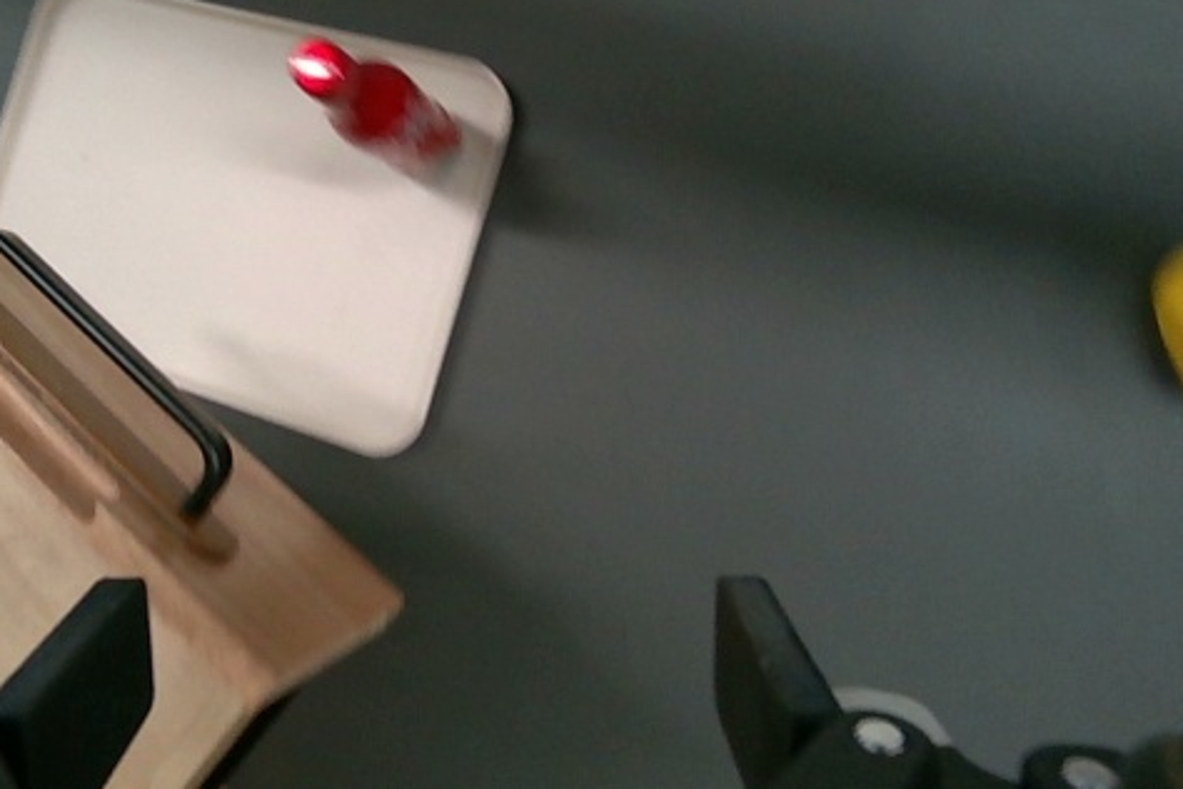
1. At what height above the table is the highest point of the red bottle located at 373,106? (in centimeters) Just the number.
18.6
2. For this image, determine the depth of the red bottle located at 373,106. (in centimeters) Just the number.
52.2
